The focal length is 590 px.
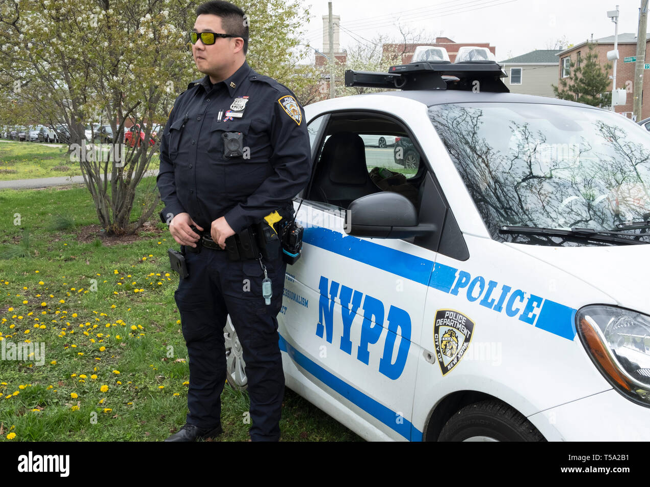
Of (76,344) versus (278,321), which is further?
(76,344)

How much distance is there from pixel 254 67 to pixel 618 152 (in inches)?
290

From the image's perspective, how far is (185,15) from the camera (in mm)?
8316

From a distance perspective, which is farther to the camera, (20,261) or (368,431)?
(20,261)

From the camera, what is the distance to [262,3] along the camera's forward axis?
8.94 meters

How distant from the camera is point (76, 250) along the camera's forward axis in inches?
309

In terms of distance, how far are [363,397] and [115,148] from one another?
22.7ft

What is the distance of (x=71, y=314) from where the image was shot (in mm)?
5265

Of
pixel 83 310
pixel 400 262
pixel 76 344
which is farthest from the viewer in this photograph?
pixel 83 310

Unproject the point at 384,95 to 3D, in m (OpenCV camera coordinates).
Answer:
(0.28, -0.69, 2.76)

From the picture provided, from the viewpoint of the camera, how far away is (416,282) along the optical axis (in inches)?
84.2

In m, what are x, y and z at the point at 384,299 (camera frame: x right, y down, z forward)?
(0.23, 0.21, 2.27)

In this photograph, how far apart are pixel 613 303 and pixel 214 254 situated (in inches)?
68.4

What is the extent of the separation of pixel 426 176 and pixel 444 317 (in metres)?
0.62

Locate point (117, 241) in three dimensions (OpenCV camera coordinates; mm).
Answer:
(-2994, -26, 8517)

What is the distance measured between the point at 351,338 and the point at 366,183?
1177 millimetres

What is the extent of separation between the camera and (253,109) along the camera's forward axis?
2.69 metres

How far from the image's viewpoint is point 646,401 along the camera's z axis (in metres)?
1.52

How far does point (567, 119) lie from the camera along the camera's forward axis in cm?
263

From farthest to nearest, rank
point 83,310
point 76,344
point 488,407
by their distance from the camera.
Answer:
point 83,310, point 76,344, point 488,407

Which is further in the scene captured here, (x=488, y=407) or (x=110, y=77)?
(x=110, y=77)

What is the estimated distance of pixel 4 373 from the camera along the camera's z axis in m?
3.96

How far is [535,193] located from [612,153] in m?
0.58
